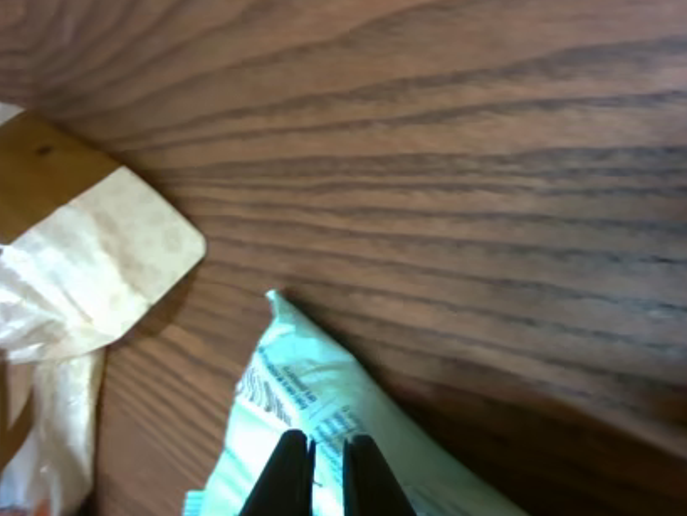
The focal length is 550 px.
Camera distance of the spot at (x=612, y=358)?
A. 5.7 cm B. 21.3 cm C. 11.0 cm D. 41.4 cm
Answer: C
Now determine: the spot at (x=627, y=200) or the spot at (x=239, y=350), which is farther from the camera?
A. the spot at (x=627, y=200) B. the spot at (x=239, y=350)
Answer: B
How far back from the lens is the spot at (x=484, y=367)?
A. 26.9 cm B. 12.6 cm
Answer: B
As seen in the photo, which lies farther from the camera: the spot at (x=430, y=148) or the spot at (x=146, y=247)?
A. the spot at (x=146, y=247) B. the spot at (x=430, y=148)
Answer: A
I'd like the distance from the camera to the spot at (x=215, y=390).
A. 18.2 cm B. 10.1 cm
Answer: A
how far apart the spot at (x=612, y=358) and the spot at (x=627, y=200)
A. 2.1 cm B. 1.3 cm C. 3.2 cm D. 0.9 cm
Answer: C
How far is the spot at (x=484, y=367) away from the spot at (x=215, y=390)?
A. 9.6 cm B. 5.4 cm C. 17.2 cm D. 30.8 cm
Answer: A
